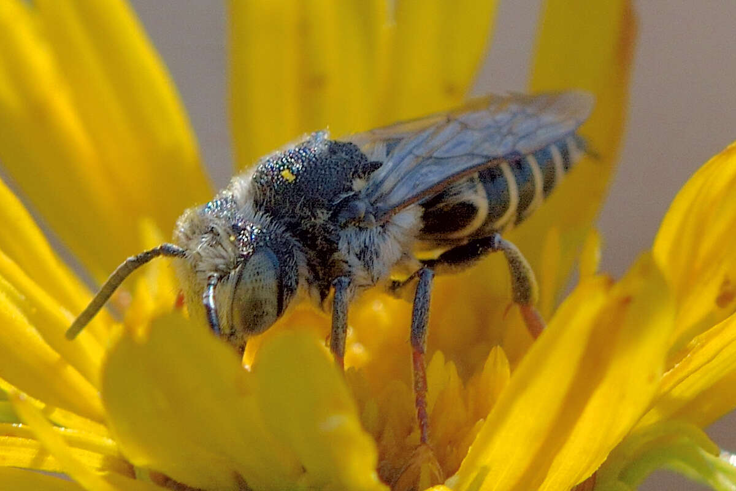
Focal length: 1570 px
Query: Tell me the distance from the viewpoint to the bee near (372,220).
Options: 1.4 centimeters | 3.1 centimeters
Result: 3.1 centimeters
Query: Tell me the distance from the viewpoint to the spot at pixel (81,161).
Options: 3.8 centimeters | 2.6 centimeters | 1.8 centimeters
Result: 3.8 centimeters
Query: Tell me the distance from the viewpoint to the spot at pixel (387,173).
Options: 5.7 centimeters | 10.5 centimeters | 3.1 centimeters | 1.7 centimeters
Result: 3.1 centimeters
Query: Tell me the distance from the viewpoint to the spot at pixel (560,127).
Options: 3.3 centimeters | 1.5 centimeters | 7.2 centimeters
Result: 3.3 centimeters
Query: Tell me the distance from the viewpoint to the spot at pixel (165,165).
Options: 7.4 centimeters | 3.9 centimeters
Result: 3.9 centimeters
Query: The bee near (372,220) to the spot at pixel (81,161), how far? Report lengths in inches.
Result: 0.4 inches
